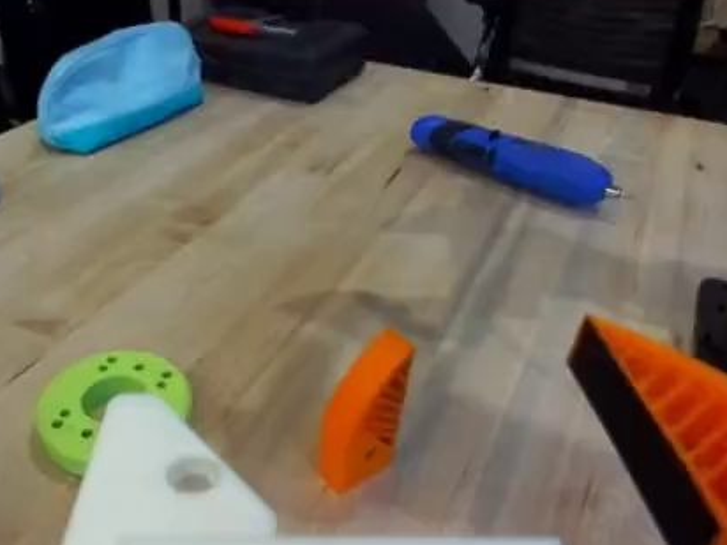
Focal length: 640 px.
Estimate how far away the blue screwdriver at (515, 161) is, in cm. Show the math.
True span ≈ 4.0 cm
Edge pixels: (508, 182), (523, 140)
Apparent span = sqrt((523 - 508)^2 + (182 - 140)^2) = 45 px
Distance from the camera = focal length * true span / apparent span = 640 * 4.0 / 45 = 56.9 cm
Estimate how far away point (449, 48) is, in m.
1.991
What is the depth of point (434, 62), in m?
1.954
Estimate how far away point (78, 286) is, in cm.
49.4
